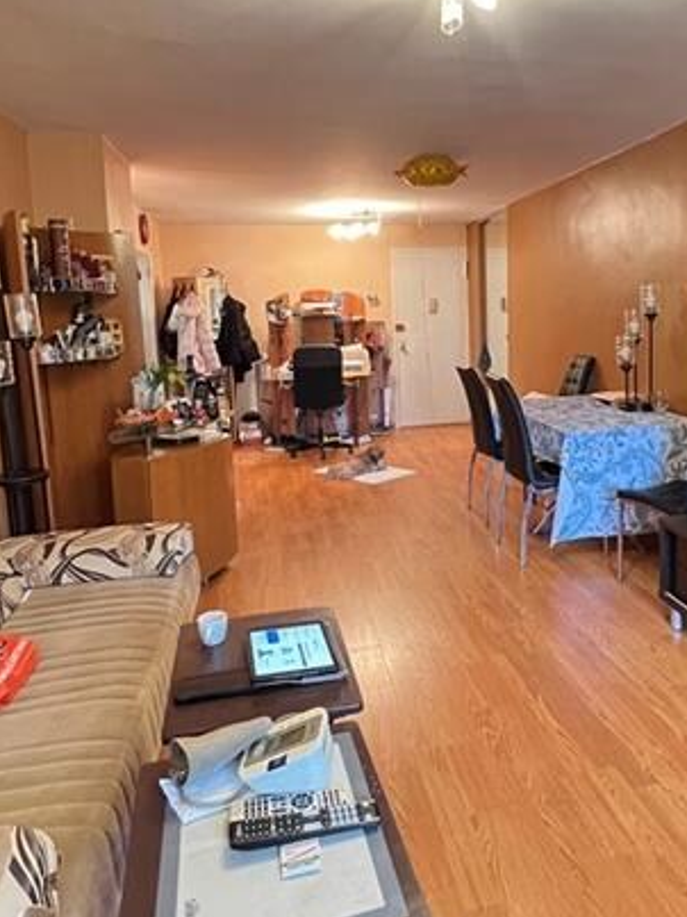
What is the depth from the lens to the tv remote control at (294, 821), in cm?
116.1
